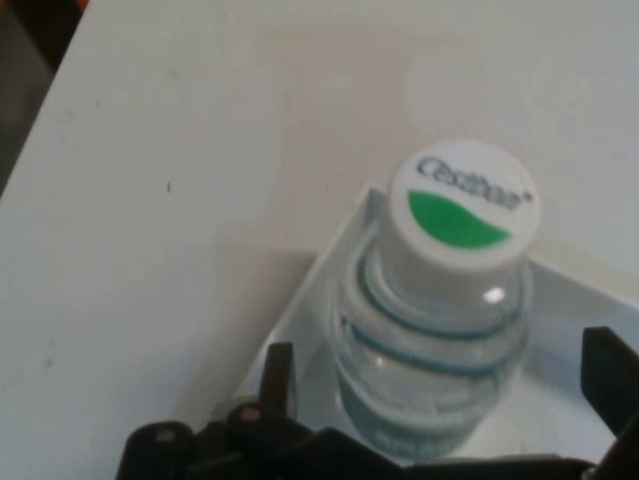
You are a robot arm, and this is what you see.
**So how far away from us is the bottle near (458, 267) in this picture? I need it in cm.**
approximately 15.2 cm

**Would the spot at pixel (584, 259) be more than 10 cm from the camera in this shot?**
yes

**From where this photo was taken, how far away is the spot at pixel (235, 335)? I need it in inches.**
approximately 12.5 in

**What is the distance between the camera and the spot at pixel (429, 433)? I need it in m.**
approximately 0.215 m

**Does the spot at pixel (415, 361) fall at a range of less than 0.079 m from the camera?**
no

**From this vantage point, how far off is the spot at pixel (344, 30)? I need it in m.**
approximately 0.406 m

